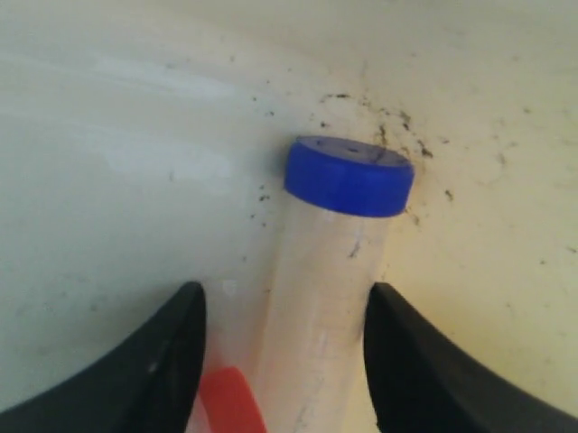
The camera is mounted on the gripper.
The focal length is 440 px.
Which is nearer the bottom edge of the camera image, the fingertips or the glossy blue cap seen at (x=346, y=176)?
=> the fingertips
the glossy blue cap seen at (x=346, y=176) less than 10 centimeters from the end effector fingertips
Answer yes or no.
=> yes
